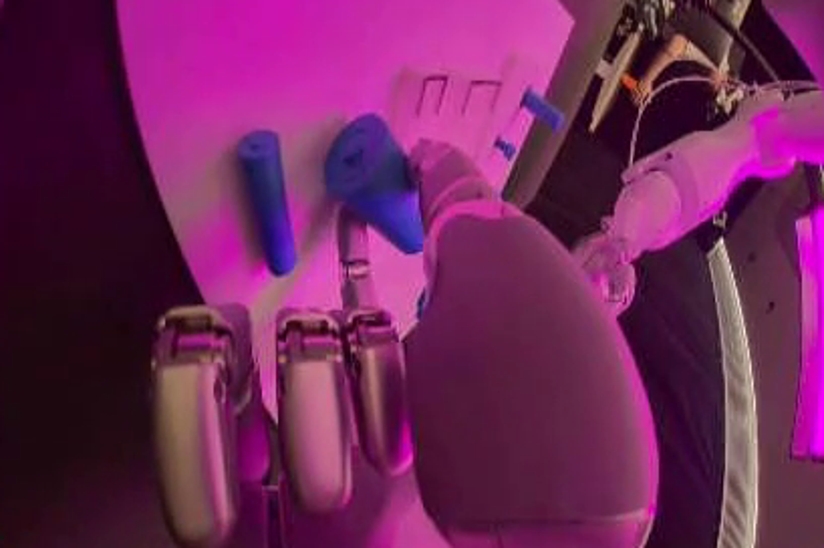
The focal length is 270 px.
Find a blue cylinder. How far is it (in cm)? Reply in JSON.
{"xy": [264, 198], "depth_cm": 8.4}
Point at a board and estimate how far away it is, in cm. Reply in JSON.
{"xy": [285, 1], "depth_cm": 6.2}
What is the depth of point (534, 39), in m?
0.193
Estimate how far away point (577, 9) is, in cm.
22.8
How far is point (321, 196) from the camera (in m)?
0.126
